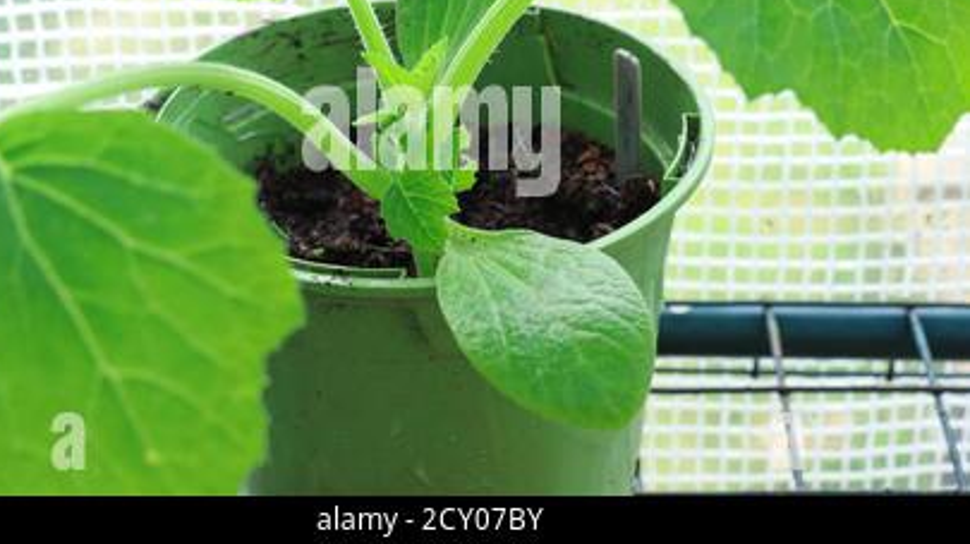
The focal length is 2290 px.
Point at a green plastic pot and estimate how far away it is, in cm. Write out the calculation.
Location: (396, 327)
Edges: (367, 490), (540, 10)
Size in pixels = √((540 − 367)² + (490 − 10)²) = 510 px
Real size ≈ 11.9 cm
Distance from the camera = focal length × real size / size in pixels = 2290 × 11.9 / 510 = 53.4 cm
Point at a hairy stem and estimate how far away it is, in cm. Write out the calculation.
Location: (233, 87)
Edges: (17, 106), (386, 173)
Size in pixels = √((386 − 17)² + (173 − 106)²) = 375 px
Real size ≈ 8.3 cm
Distance from the camera = focal length × real size / size in pixels = 2290 × 8.3 / 375 = 50.7 cm
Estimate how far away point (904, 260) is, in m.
0.659
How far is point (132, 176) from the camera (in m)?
0.433
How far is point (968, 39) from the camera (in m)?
0.499
